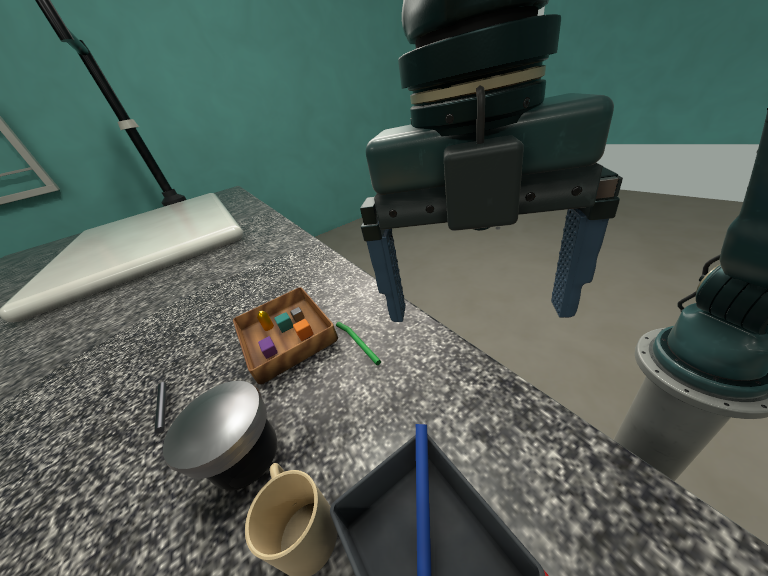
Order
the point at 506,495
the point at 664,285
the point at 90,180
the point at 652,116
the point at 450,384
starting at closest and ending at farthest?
the point at 506,495 < the point at 450,384 < the point at 664,285 < the point at 90,180 < the point at 652,116

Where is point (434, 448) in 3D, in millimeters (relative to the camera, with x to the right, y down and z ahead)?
(67, 212, 371)

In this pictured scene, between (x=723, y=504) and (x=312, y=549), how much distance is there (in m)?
1.507

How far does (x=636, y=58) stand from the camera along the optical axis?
4.136 m

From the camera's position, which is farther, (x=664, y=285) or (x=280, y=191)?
(x=280, y=191)

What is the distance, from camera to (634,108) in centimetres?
438.8

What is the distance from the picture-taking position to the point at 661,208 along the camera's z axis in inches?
107.56

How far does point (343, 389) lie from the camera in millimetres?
562

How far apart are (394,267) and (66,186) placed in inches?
143.91

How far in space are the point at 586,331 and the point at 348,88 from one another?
3544 mm

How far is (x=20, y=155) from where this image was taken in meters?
2.242

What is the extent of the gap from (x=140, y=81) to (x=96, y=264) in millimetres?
2189

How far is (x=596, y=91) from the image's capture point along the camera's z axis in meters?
4.671

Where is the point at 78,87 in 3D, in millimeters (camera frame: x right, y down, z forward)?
(-2466, -1619, 2270)

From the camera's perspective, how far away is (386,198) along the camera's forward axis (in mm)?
155

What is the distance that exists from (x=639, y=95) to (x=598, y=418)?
546.1 centimetres

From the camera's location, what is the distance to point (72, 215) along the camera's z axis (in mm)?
2524

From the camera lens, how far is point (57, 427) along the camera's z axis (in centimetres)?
62.1

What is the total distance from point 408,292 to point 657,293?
167.3 centimetres

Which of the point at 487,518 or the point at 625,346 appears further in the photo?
the point at 625,346

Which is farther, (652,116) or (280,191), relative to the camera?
(652,116)

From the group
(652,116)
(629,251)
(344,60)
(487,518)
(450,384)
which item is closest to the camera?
(487,518)

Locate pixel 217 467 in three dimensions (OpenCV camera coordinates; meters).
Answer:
(-0.223, 0.240, 0.377)
